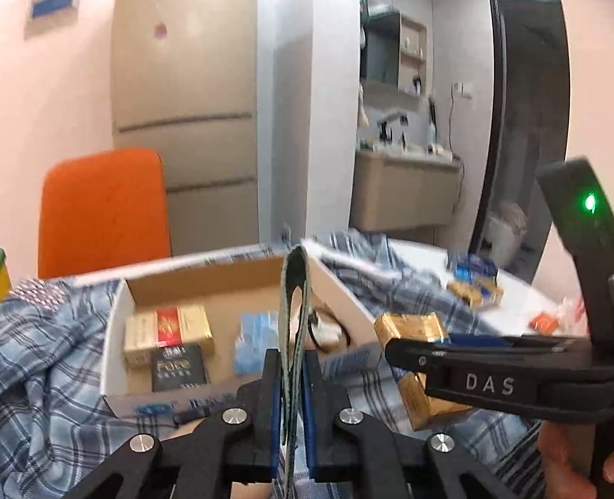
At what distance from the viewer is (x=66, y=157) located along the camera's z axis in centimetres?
108.6

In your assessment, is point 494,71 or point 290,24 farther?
point 494,71

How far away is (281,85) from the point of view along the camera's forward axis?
1.36m

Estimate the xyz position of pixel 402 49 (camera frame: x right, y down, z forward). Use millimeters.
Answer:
(647, -1340, 1596)

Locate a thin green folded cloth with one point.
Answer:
[297, 287]

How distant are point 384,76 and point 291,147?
0.88m

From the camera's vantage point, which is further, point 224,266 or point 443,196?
point 443,196

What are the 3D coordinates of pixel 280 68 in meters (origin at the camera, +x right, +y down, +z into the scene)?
(-0.118, -0.935, 1.335)

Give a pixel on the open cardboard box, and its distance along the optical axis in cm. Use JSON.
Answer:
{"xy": [112, 345], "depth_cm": 21.5}

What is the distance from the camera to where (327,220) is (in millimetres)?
1411

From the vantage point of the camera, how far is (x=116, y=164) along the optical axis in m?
0.53

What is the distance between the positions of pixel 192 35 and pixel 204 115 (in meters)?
0.32

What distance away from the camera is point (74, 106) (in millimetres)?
1009

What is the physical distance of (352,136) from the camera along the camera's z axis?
1294 millimetres

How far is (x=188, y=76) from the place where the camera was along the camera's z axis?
2.751 feet

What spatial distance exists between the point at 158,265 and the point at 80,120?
4.143 feet

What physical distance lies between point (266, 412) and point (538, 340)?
0.17 m

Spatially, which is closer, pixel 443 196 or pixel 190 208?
pixel 190 208

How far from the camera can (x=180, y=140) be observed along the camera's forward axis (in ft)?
3.02
